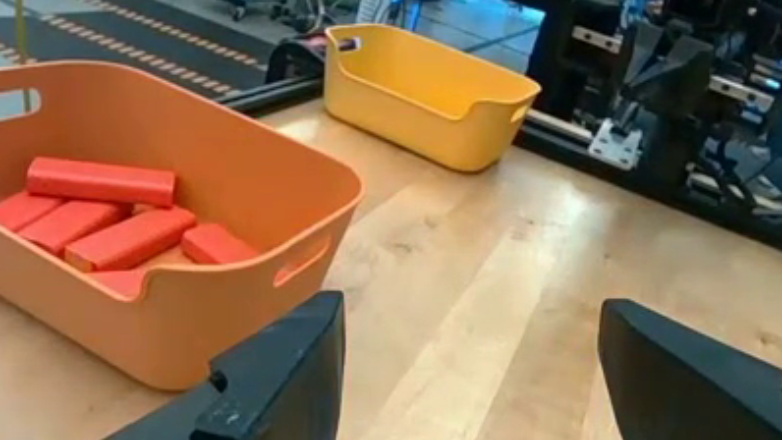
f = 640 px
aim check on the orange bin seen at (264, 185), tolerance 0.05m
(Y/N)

N

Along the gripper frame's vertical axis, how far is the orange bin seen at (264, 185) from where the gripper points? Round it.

Move the gripper 5cm down.

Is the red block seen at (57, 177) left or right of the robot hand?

Left, as far as I can tell.

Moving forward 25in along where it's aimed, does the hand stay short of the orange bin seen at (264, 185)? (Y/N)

N

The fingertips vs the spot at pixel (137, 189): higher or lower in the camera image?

The fingertips are lower in the camera image.

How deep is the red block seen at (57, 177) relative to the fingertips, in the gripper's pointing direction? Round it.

Looks like 24cm.

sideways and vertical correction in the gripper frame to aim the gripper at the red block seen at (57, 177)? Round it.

Move the gripper 21cm left and 4cm down.

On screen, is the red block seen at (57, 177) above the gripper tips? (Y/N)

Y.

